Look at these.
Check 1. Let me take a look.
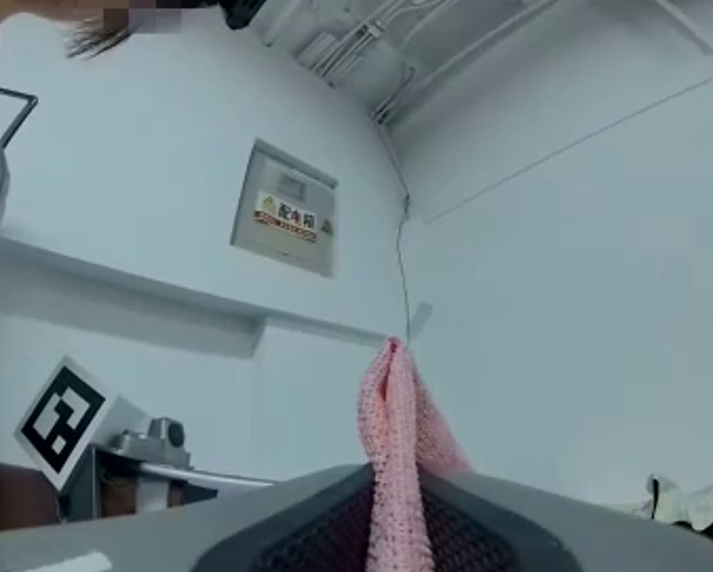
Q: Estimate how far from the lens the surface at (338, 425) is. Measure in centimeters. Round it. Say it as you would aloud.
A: One hundred seventeen centimetres
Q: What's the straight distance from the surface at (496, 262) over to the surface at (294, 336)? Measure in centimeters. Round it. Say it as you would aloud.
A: Ninety centimetres
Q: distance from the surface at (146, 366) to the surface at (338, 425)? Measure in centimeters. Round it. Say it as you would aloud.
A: Seventy-one centimetres
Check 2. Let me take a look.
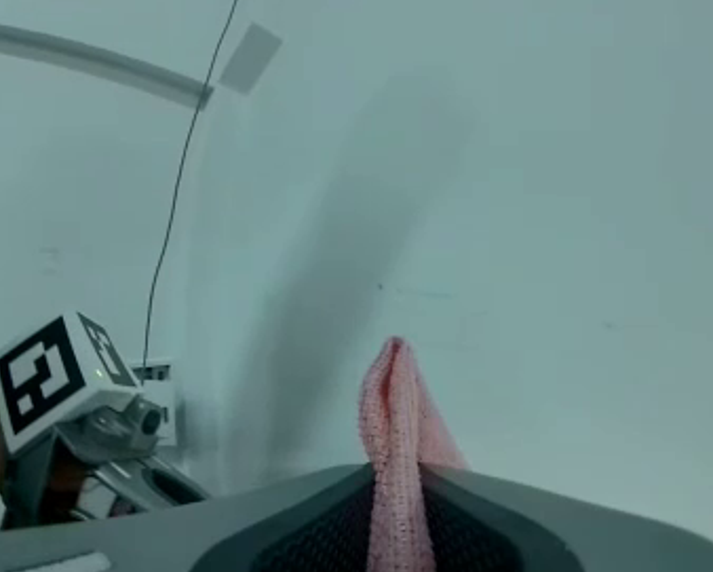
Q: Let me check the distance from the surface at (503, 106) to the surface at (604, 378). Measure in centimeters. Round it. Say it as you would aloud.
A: Thirty-eight centimetres
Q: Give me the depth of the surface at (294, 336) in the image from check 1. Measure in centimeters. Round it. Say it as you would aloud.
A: One hundred seventeen centimetres
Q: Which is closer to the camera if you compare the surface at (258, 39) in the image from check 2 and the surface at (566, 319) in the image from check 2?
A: The surface at (566, 319) in the image from check 2
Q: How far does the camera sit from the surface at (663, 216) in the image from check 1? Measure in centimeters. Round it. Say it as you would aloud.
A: Seventy-nine centimetres
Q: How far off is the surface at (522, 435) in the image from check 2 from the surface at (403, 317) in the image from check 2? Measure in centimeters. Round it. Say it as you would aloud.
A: Twenty-four centimetres
